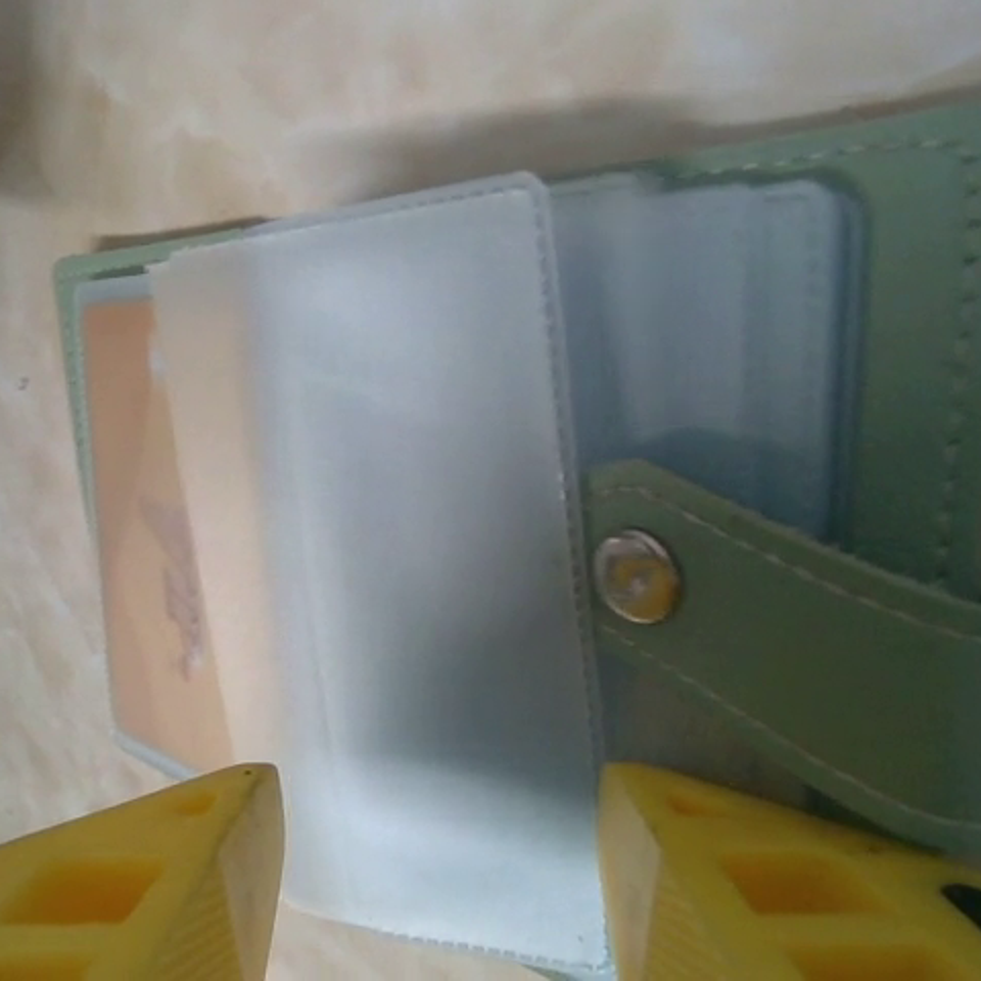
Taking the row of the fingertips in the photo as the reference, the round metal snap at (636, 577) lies above it.
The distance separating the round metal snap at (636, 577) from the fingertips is 0.035 meters.
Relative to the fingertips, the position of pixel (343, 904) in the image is lower.
